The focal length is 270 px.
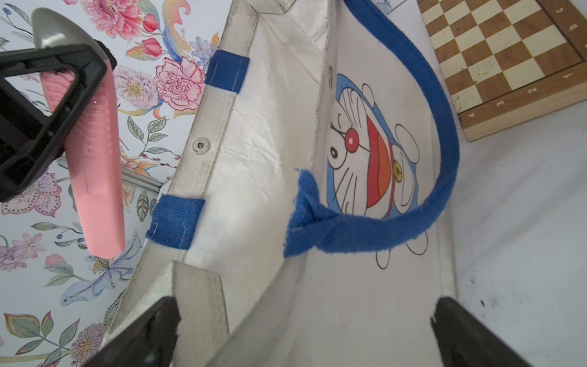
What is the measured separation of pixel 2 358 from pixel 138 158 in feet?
1.684

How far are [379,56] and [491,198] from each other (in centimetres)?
17.6

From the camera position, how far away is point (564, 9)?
0.233m

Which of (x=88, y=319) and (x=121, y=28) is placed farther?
(x=88, y=319)

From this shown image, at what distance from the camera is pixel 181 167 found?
0.242 m

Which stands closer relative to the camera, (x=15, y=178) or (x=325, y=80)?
(x=325, y=80)

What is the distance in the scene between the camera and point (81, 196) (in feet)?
0.604

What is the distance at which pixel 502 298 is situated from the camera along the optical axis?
0.227 metres

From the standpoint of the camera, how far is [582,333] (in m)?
0.190

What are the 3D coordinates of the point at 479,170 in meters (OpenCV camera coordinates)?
(0.197, -0.013, 0.270)

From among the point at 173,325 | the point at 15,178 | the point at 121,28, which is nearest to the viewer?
the point at 173,325

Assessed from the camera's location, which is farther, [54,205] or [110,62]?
[54,205]

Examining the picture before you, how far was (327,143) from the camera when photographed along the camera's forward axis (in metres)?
0.146

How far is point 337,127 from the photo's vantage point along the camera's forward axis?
156 mm

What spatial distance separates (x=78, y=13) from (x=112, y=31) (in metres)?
0.059

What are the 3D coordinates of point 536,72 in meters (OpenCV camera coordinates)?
(0.231, -0.098, 0.234)

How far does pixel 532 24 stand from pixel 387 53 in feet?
0.569

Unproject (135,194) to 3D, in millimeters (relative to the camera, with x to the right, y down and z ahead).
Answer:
(-540, 33, 937)

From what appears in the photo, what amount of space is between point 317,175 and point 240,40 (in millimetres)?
207

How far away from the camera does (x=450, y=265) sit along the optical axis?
0.258m

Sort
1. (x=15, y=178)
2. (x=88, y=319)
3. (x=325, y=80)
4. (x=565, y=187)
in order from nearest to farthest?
(x=325, y=80) < (x=15, y=178) < (x=565, y=187) < (x=88, y=319)

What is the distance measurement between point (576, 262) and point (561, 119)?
123 millimetres

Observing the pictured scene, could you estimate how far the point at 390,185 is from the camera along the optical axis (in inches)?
8.01
